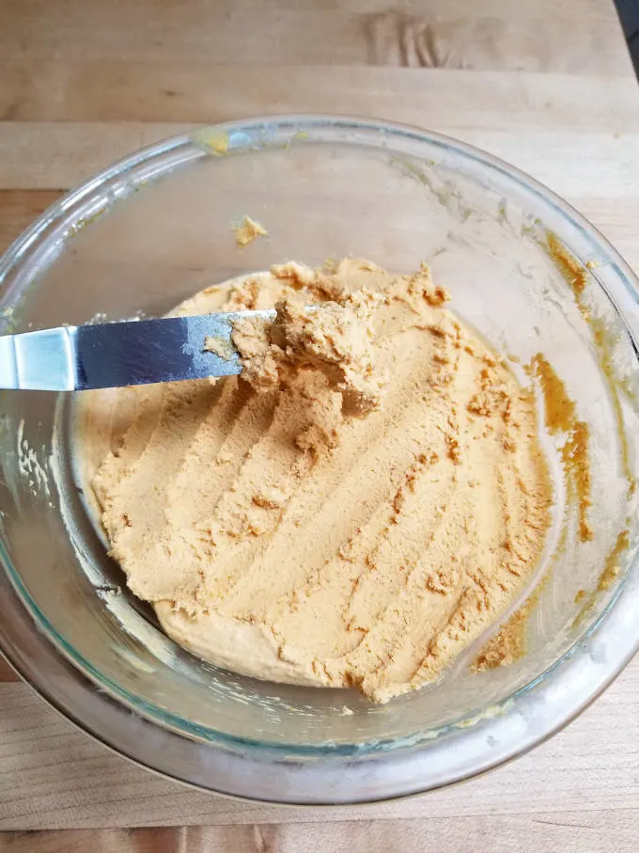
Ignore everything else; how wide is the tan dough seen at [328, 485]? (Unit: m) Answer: About 0.135m
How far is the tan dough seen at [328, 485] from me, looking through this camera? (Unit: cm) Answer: About 29.5cm
